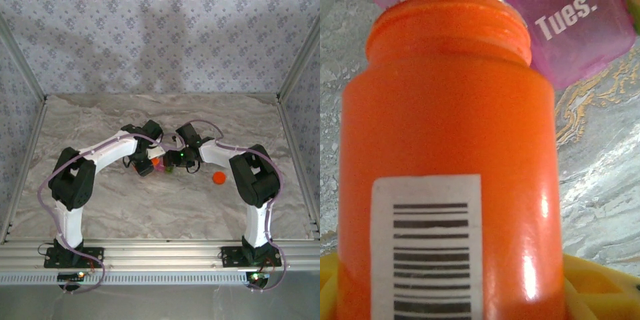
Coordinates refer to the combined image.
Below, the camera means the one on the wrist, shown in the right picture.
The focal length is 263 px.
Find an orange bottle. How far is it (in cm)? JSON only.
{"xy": [445, 132], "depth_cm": 5.6}
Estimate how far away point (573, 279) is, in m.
0.07
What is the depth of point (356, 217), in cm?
6.0
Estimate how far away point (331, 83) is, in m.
0.12
